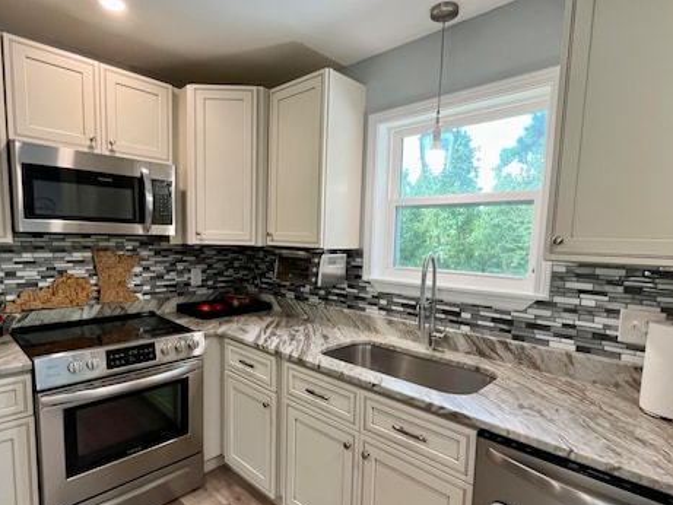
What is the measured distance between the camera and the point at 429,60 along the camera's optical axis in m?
2.06

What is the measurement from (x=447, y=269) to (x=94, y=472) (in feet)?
6.35

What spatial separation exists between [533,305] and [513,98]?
3.01 feet

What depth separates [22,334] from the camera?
183cm

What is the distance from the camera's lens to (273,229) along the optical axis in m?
2.34

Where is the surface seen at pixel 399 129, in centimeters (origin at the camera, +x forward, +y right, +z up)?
(226, 34, 68)

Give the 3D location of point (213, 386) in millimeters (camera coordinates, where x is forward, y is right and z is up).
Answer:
(2116, -699, -761)

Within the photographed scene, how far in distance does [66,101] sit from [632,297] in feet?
8.37

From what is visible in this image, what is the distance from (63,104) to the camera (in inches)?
72.4

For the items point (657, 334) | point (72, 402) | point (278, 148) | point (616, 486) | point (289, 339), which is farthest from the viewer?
point (278, 148)

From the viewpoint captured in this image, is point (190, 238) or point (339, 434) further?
point (190, 238)

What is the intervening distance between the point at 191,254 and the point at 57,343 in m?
1.09

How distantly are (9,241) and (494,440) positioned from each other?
6.91ft

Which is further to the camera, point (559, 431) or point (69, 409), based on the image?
point (69, 409)

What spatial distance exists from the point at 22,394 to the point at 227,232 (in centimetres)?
128

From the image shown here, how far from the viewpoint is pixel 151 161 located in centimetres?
212

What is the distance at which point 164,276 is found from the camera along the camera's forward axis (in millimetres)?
2526

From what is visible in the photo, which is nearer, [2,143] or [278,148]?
[2,143]

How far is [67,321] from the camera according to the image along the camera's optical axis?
2089 mm

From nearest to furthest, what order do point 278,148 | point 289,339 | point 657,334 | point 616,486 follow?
point 616,486, point 657,334, point 289,339, point 278,148

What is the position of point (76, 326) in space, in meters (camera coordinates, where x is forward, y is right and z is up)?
(2.06, -1.45, -0.41)

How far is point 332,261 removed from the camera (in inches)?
88.1

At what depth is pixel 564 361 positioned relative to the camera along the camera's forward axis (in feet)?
5.17
